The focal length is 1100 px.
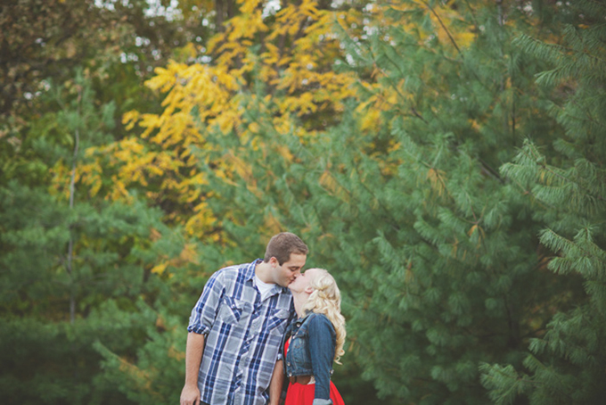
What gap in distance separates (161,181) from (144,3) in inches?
157

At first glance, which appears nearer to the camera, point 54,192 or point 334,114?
point 54,192

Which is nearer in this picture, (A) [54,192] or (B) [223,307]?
(B) [223,307]

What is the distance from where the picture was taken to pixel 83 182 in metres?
19.4

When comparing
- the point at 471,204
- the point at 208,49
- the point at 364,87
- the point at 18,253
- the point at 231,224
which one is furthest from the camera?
the point at 208,49

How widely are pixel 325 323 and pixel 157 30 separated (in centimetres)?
2045

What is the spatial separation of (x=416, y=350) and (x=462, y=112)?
2.13m

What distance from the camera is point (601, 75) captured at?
6344 mm

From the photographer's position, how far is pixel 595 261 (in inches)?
236

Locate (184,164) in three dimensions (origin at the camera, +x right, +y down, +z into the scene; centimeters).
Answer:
(-233, -75, 2170)

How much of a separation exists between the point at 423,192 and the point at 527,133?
4.06 feet

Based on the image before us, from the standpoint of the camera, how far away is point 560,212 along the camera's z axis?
293 inches

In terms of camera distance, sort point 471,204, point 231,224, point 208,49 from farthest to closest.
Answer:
1. point 208,49
2. point 231,224
3. point 471,204

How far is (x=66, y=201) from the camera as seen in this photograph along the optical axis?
18.8 meters

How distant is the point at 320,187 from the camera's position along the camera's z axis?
9.98m

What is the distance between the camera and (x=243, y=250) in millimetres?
12828

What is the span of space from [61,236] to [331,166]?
7.66 m

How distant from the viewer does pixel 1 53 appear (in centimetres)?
1945

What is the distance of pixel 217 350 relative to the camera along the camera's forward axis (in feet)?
19.7

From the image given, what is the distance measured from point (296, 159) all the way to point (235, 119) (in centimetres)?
472

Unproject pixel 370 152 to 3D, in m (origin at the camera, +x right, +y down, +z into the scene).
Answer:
(0.85, -0.62, 13.81)

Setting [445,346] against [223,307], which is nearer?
[223,307]

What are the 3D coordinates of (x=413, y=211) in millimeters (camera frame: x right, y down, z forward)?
(897, 76, 8883)
